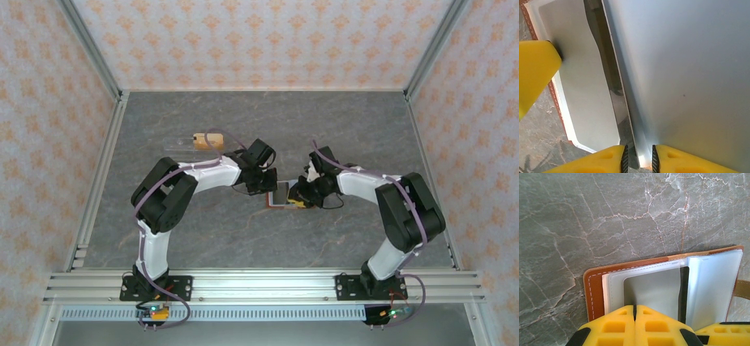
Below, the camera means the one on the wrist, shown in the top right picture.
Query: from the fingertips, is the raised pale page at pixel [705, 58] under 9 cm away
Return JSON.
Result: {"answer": true}
